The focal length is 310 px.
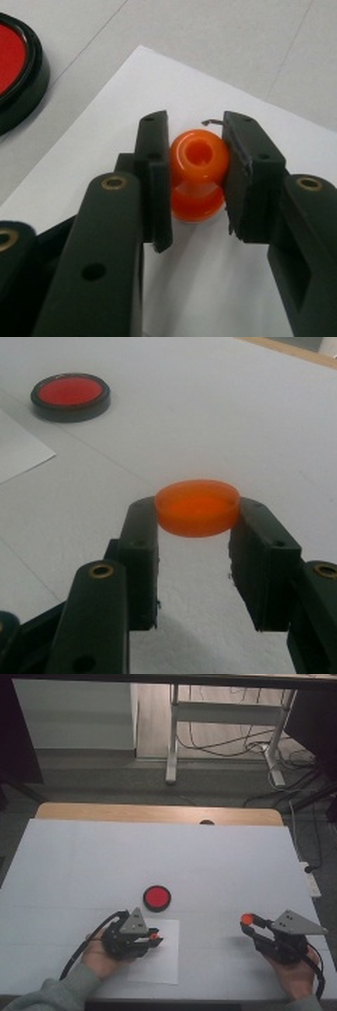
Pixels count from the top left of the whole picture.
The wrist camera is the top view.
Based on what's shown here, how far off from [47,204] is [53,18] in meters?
0.104

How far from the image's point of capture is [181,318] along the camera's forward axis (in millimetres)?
99

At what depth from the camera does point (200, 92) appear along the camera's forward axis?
0.140 meters

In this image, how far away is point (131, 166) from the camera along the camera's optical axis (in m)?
0.085

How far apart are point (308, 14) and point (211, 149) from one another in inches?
4.69

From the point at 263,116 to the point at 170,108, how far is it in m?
0.041

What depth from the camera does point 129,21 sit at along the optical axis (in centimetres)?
16.1

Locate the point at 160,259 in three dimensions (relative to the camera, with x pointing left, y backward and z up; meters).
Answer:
(0.003, -0.107, -0.032)

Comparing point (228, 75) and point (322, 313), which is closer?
point (322, 313)

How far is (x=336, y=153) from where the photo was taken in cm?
12.6

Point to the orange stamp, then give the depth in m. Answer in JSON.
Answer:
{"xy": [198, 175], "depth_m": 0.096}

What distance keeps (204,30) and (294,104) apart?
0.061 meters

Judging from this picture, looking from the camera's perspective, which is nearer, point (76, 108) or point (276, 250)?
point (276, 250)

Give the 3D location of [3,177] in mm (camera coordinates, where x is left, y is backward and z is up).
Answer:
(65, -121, -4)

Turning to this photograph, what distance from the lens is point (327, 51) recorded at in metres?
0.152

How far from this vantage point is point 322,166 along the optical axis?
0.123m

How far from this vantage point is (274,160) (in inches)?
3.05
